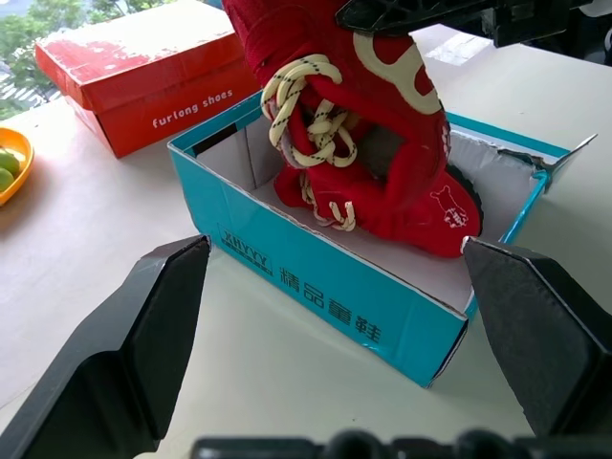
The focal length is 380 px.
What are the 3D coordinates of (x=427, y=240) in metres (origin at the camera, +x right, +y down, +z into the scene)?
(0.092, 0.007, 0.285)

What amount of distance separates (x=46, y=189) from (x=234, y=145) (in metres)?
0.231

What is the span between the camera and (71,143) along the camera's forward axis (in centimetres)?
45.7

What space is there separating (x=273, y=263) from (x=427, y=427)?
0.474ft

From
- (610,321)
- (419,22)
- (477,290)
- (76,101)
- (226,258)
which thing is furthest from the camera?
(76,101)

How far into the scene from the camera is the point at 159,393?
0.229 feet

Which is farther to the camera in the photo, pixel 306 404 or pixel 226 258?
pixel 226 258

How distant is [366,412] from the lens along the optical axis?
0.777 ft

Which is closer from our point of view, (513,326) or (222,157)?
(513,326)

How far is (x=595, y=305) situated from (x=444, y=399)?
0.200m

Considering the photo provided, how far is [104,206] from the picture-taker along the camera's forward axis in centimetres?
38.0

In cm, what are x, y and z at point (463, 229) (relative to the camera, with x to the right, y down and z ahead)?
(11.1, -0.1, 26.7)

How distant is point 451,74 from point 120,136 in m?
0.445

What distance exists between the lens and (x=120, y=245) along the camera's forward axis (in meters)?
0.342

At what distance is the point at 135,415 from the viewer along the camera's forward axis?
2.62 inches

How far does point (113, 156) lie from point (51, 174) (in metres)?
0.068

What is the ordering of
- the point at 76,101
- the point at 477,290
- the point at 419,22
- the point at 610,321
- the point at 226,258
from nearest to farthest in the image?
the point at 610,321, the point at 477,290, the point at 419,22, the point at 226,258, the point at 76,101

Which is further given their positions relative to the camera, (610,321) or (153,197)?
(153,197)

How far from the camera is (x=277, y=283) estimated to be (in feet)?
0.950

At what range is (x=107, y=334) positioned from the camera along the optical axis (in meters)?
0.062

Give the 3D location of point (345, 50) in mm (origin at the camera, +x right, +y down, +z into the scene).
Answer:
(19, -85, 176)

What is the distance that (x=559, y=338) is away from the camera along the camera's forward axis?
0.217 ft

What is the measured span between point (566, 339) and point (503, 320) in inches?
0.76
